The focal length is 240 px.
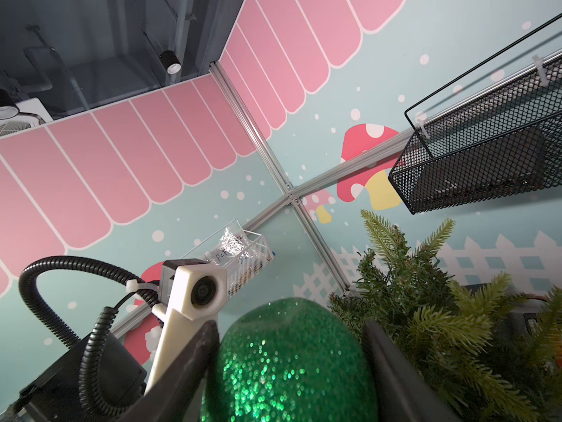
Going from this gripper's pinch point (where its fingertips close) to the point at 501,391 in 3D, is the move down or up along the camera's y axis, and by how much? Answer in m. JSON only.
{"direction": "down", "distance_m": 0.068}

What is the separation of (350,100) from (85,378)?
625mm

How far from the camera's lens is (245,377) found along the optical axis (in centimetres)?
6.9

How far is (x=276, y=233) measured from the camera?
88.0 centimetres

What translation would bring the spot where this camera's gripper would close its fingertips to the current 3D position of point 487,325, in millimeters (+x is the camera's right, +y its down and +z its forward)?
(122, 18, 44)

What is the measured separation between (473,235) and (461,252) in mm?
57

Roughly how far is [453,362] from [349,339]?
0.175 metres

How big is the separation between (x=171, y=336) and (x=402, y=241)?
0.214 m

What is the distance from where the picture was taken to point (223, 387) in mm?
70

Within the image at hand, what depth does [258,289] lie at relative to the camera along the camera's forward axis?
32.22 inches

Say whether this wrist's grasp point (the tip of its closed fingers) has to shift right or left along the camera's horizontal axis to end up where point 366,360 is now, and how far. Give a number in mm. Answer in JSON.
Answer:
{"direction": "right", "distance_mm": 23}

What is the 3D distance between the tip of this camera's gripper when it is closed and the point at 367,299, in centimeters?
16.6

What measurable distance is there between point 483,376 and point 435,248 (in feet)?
0.435

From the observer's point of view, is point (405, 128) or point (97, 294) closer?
point (405, 128)

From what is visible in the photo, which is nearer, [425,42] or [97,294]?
[425,42]

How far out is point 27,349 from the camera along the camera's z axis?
1.877 feet

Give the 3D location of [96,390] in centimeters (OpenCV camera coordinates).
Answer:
(-13.6, 12.3, 18.5)

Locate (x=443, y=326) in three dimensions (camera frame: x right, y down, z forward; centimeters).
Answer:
(11.4, 7.5, 16.0)

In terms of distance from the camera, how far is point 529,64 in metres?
0.314

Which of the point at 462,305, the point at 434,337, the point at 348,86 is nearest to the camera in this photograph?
the point at 462,305

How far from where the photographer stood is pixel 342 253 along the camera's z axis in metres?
0.900

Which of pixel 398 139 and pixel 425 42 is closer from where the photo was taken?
pixel 425 42

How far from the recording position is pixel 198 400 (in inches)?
2.62

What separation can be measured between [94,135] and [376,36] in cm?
75.0

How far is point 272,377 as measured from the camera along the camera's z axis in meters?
0.068

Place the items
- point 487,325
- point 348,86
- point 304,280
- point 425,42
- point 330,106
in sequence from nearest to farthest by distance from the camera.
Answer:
point 487,325, point 425,42, point 348,86, point 330,106, point 304,280

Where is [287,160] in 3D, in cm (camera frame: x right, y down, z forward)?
(2.5, -17.5, 86.6)
